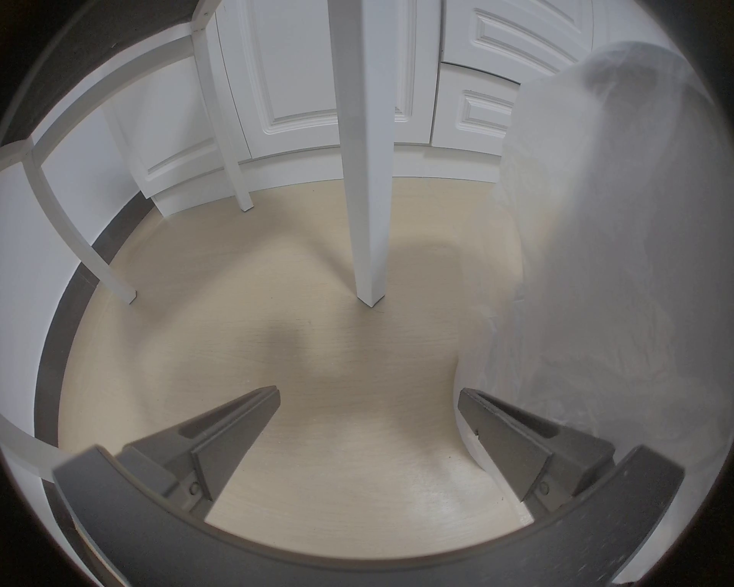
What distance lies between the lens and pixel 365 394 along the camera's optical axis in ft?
0.59

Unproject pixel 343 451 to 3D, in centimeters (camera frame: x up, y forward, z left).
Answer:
(-14.3, 14.9, 2.0)

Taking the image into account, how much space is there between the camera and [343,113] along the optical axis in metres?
0.09

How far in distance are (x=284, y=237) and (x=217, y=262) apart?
0.426 ft

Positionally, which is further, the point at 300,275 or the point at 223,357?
the point at 300,275

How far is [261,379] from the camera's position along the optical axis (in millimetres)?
188

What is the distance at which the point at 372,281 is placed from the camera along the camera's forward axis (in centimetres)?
19.5

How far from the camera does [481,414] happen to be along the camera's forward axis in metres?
0.07

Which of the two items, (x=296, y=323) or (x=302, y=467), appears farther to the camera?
(x=296, y=323)

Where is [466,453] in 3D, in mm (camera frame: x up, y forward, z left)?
(-149, 141, -94)

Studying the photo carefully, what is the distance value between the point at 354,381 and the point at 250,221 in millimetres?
370

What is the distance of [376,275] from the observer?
0.19m

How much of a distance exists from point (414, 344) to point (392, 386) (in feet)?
0.17

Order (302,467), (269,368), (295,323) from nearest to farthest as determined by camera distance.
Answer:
(302,467)
(269,368)
(295,323)

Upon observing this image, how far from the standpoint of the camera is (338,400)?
0.18 meters

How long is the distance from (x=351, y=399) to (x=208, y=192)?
611 millimetres

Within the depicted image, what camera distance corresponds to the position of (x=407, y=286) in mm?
253

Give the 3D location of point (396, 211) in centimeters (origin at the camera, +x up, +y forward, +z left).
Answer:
(15.4, 35.3, -5.7)

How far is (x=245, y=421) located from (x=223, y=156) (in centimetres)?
43.5

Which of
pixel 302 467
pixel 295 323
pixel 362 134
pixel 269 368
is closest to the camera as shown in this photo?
pixel 362 134

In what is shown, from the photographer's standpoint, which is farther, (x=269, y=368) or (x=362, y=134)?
(x=269, y=368)

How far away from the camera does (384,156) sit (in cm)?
10.4

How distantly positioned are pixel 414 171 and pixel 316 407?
51.0cm
